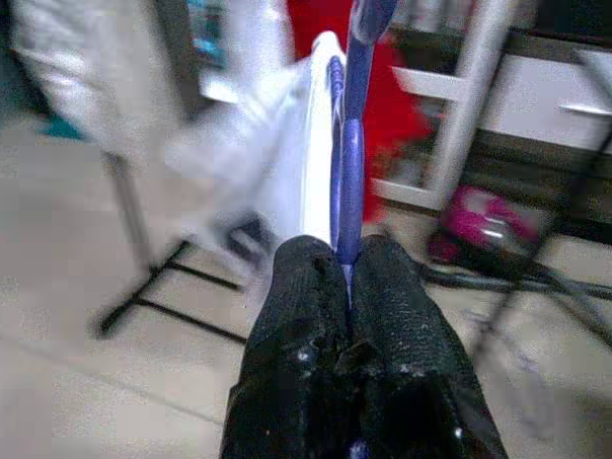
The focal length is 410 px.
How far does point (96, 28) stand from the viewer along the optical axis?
52.2cm

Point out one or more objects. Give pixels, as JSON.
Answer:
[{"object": "blue hanger", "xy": [349, 145]}]

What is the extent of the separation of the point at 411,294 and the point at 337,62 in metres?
0.11

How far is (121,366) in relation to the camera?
0.85 meters

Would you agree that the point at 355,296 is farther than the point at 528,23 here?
No

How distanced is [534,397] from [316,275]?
0.99 meters

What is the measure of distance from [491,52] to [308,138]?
3.229ft

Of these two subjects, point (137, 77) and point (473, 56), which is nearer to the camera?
point (137, 77)

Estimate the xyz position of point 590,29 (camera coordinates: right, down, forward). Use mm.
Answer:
(627, -441, 874)

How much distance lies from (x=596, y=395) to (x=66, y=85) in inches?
45.67

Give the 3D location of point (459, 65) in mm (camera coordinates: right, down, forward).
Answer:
(374, -399, 970)

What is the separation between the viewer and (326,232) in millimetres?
103

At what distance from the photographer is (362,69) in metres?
0.08

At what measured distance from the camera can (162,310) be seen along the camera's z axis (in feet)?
3.07

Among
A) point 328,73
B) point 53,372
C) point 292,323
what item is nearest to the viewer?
point 292,323

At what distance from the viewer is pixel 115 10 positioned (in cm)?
51.0

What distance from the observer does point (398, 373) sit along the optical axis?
2.23 inches

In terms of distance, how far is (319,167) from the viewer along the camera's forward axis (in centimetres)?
12.3
